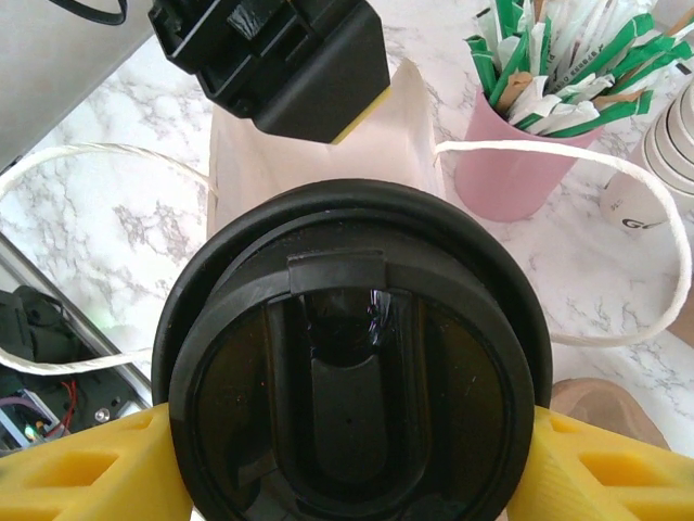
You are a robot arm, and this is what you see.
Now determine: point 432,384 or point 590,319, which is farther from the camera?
Point 590,319 is further.
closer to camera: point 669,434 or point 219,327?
Point 219,327.
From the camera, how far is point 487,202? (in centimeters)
Somewhere near 44.6 centimetres.
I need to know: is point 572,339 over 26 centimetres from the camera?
Yes
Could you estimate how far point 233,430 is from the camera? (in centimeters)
8.2 centimetres or so.
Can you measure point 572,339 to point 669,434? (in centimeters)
About 11.7 centimetres apart.
